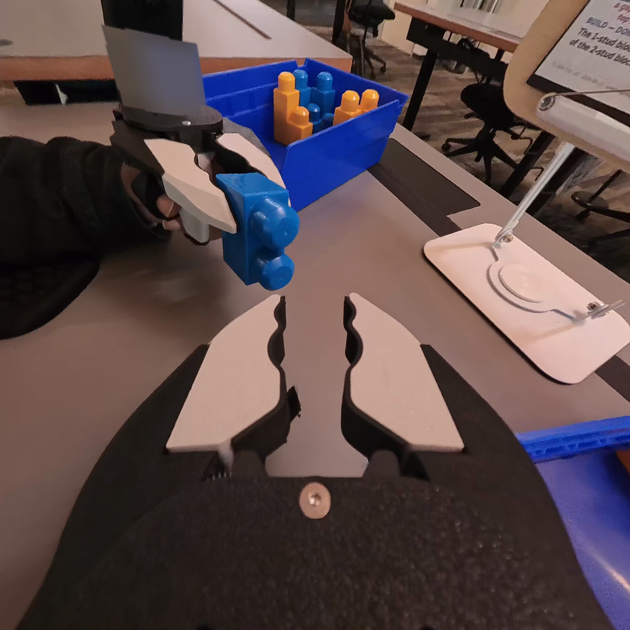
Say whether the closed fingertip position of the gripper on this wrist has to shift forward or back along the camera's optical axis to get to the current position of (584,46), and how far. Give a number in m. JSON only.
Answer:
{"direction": "forward", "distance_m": 0.080}

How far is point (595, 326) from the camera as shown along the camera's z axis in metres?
0.311

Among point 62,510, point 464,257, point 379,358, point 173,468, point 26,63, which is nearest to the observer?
point 173,468

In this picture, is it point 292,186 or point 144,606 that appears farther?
point 292,186

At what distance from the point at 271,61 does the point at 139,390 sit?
28.77 inches

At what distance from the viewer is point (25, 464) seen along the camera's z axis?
0.605 ft

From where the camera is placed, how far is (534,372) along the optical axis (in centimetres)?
27.2

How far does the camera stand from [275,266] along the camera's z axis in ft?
0.558

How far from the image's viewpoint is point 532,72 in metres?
0.254

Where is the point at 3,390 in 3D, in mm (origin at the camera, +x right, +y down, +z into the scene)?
(-247, 60, 209)

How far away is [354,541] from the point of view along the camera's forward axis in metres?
0.044

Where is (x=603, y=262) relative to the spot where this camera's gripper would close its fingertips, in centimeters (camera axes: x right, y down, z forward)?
(172.0, -30.1, 143.1)

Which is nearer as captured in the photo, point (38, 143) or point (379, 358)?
point (379, 358)

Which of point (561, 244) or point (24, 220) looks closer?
point (24, 220)

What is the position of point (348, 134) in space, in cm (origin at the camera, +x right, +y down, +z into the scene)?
(4.4, -24.0, 35.0)

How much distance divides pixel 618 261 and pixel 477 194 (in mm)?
1926

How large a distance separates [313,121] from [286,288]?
0.357m

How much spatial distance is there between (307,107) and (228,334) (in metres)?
0.514

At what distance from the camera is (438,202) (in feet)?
1.444

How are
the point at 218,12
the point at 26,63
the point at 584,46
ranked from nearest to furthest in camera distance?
the point at 584,46
the point at 26,63
the point at 218,12

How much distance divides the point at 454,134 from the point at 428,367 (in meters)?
3.251

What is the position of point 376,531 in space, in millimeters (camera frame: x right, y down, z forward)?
(11, 37, 45)

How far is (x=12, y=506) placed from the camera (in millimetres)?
171

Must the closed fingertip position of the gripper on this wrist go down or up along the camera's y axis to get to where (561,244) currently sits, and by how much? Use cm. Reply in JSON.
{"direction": "up", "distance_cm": 10.0}

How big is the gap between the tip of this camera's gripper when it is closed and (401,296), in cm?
19.7

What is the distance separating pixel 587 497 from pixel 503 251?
28.7 centimetres

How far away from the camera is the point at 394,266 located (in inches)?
13.41
